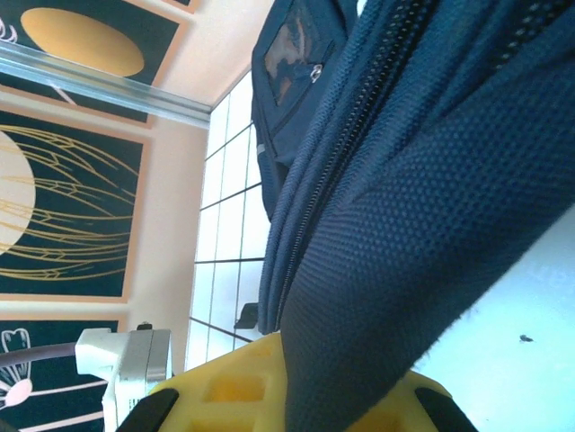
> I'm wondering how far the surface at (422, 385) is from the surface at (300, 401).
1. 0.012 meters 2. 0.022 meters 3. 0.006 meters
2
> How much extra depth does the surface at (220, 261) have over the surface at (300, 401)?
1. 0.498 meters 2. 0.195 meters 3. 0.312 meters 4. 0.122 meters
1
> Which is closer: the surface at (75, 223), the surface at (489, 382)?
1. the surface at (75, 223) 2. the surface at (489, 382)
2
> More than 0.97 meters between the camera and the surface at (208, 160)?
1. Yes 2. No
2
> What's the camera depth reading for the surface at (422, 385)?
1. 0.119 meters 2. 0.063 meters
2
